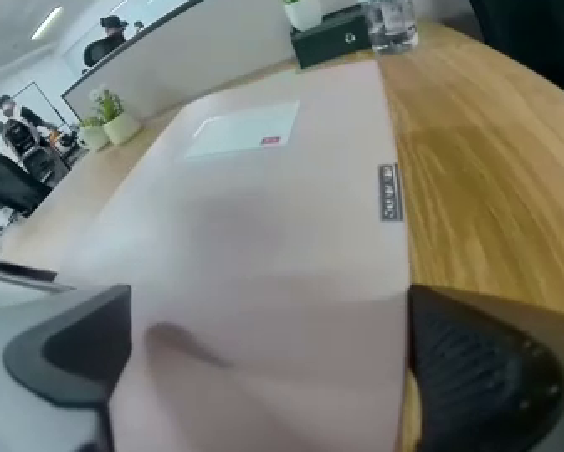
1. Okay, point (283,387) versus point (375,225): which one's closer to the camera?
point (283,387)
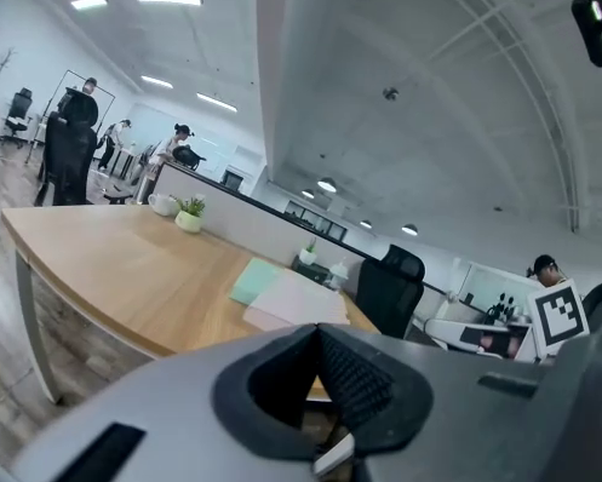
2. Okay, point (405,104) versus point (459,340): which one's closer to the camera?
point (459,340)
